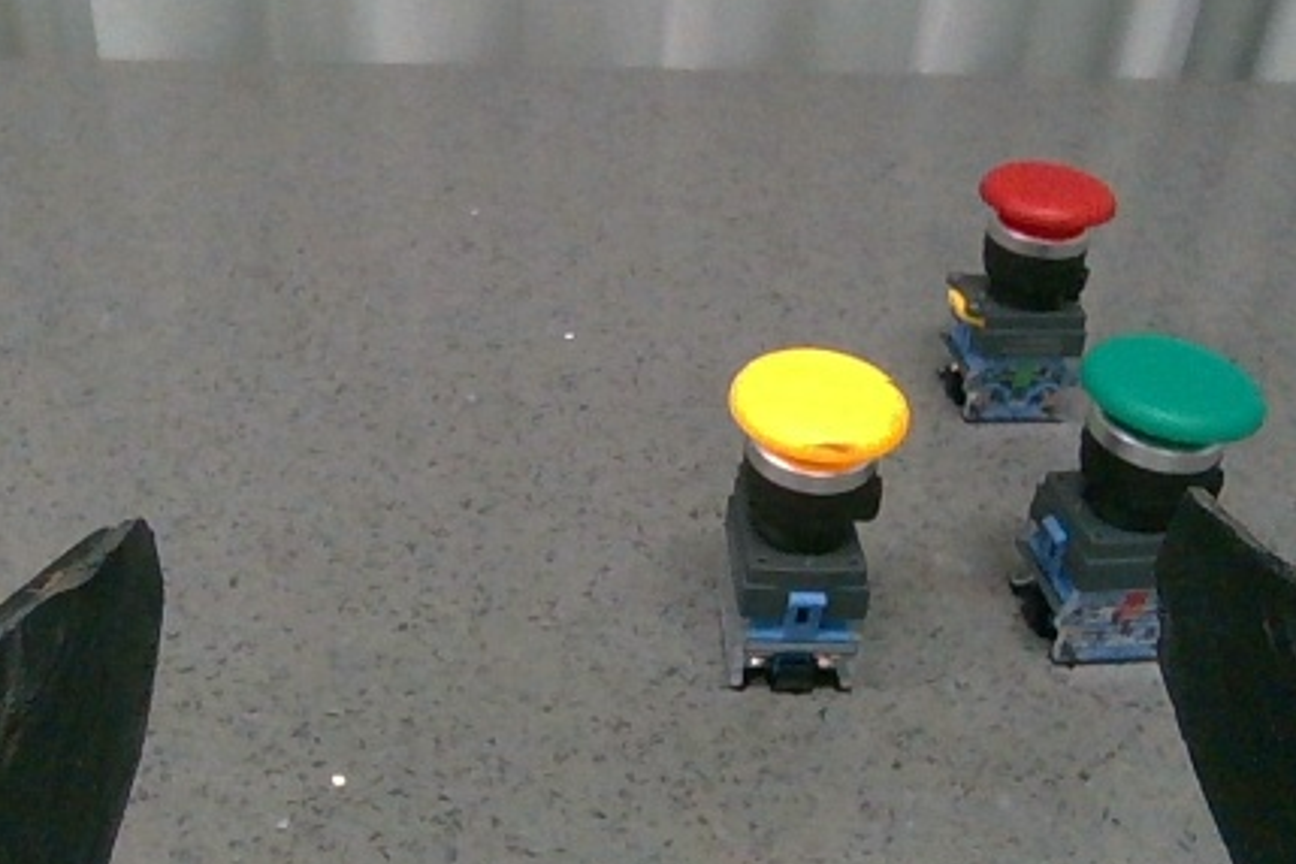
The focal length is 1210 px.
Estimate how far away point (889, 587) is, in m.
0.32
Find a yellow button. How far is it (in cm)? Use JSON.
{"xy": [820, 412], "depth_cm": 25.6}
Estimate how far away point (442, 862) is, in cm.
24.5
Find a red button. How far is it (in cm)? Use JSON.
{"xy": [1043, 200], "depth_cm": 34.8}
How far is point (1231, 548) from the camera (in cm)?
9.1
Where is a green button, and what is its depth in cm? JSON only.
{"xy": [1170, 391], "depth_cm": 26.6}
